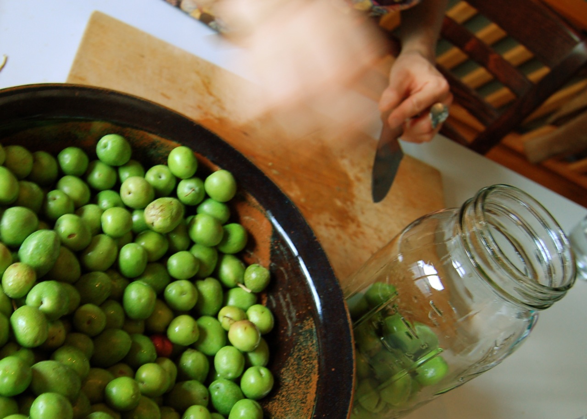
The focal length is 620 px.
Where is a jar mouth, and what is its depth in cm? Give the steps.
Pixel: (518, 245)
Endpoints: (477, 194), (561, 297)
Apparent span = √((561 - 477)² + (297 - 194)²) = 133 px
Actual span ≈ 8.4 cm
Distance = focal length · actual span / apparent span = 620 · 8.4 / 133 = 39.2 cm
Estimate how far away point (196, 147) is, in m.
0.41
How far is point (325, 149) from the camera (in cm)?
54.6
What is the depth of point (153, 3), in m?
0.56
